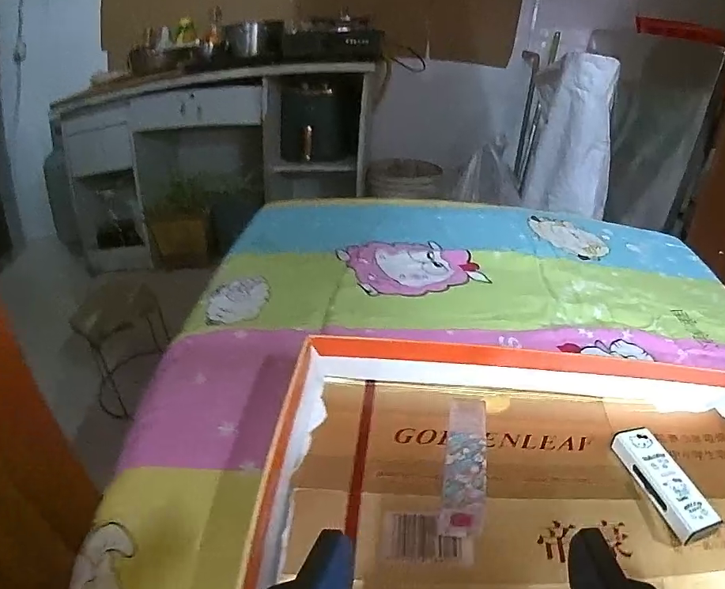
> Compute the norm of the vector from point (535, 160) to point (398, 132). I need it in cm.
Close to 70 cm.
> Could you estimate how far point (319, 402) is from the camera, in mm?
About 281 mm.
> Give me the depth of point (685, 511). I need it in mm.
181 mm from the camera.
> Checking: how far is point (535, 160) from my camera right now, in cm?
It's about 142 cm away.
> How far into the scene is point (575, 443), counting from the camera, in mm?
246 mm from the camera.
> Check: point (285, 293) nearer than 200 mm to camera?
No.
